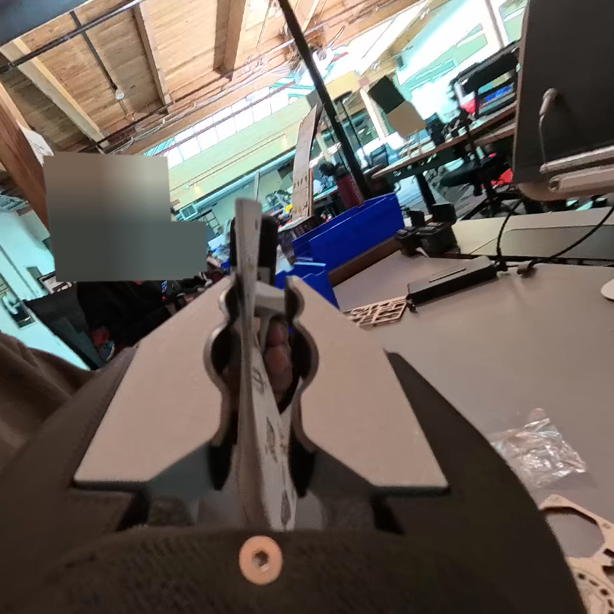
Find the distance between the spot at pixel (x=92, y=585) and the camera.
A) 0.03 meters B) 0.04 meters

B)

What's the depth to the spot at pixel (x=589, y=495)?
A) 0.12 meters B) 0.25 meters

B)

How far is the spot at pixel (x=410, y=108) from me, looking through this camera?
A) 5.77 meters B) 2.67 meters C) 12.47 meters

B)

How far off is the spot at pixel (x=483, y=103) from whoever took this picture?
A) 10.67 meters B) 5.86 meters C) 19.43 meters D) 3.22 meters

D)

Between the spot at pixel (x=41, y=503) and the spot at pixel (x=498, y=162), how much farther out is the latter?
A) 1.43 meters B) 2.66 meters C) 0.76 meters D) 0.41 meters

B)

Compute the depth of the spot at pixel (x=510, y=137) in camera coordinates.
A) 2.13 meters B) 1.26 meters

A)

